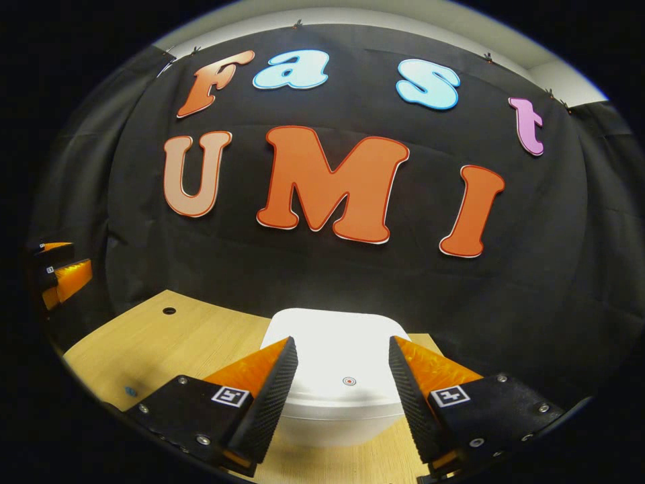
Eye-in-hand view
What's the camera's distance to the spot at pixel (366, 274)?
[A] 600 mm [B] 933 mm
A
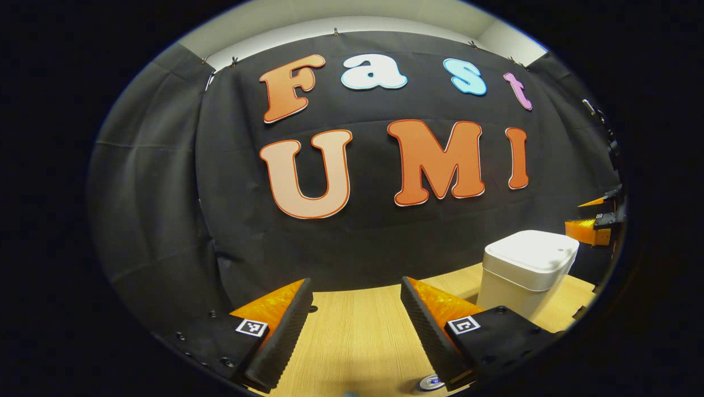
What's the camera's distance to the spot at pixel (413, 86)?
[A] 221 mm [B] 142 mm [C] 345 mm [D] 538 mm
D
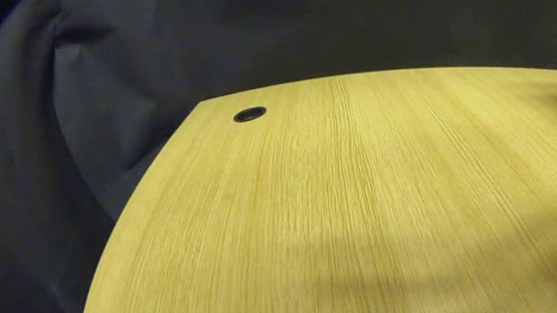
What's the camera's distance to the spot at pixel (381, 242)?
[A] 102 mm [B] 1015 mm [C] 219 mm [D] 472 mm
C
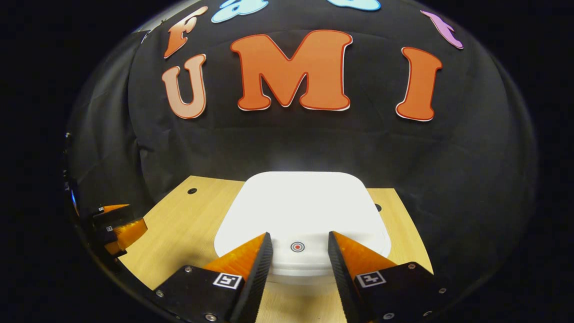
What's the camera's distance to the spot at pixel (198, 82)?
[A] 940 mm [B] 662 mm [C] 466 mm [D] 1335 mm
C
